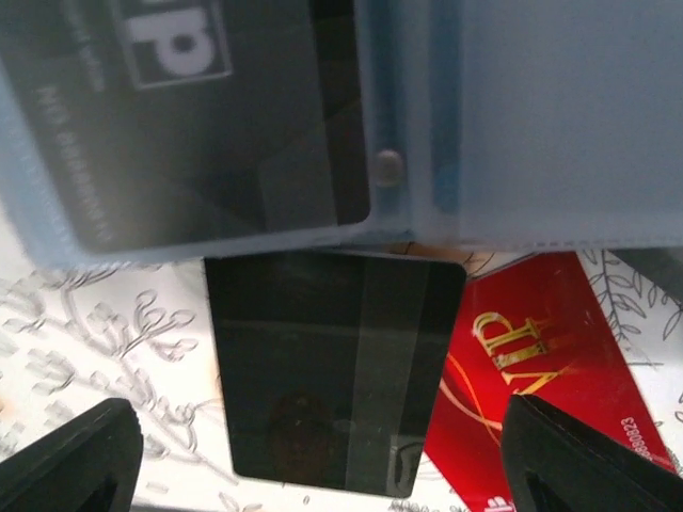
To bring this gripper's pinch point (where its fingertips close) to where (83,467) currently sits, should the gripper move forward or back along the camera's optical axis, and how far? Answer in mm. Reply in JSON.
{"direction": "back", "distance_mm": 20}

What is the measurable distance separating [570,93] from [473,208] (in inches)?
0.81

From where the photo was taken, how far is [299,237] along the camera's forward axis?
0.082m

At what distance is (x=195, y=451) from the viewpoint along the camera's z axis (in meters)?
0.134

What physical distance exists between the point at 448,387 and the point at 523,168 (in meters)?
0.062

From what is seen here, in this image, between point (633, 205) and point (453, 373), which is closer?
point (633, 205)

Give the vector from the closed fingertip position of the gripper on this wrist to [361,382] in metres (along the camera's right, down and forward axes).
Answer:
(0.008, -0.004, 0.016)

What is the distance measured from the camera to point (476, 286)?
3.84 inches

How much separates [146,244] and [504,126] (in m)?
0.063

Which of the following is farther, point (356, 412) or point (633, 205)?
point (356, 412)

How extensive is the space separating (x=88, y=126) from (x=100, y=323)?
5.9cm

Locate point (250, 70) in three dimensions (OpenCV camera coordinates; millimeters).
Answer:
(-14, -28, 68)

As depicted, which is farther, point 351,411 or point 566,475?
point 351,411

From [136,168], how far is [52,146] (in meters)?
0.014

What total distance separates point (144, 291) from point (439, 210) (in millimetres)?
71

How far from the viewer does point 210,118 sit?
71mm

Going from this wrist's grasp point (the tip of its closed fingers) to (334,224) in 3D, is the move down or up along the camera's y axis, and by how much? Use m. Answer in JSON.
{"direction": "up", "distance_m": 0.040}

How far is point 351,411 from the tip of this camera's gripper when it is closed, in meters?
0.023

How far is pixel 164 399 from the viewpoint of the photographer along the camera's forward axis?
124mm

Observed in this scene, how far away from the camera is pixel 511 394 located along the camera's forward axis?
0.364ft

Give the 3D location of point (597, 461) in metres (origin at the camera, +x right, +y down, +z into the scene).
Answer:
(0.037, 0.030, 0.069)

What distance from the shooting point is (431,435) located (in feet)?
0.397

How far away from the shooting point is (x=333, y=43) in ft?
0.218

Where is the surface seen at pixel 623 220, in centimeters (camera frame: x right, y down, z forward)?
(4.2, -0.5, 7.1)

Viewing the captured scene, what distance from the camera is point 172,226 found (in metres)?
0.080
